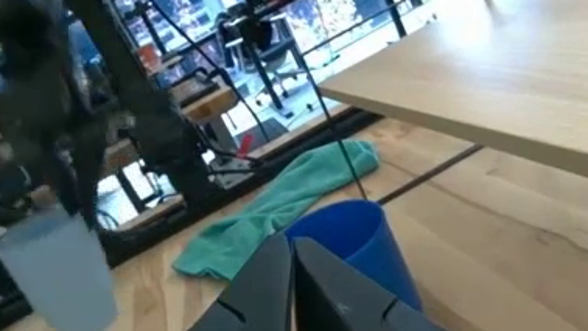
additional distance the spot at pixel (61,167) beyond the spot at pixel (269,310):
319 millimetres
more distant: the spot at pixel (293,207) or the spot at pixel (335,38):
the spot at pixel (335,38)
depth reading for the spot at pixel (528,66):
300 millimetres
the spot at pixel (486,171) camera depth:
523 millimetres
distance from the spot at pixel (486,171) to the spot at pixel (293,207):
222 millimetres
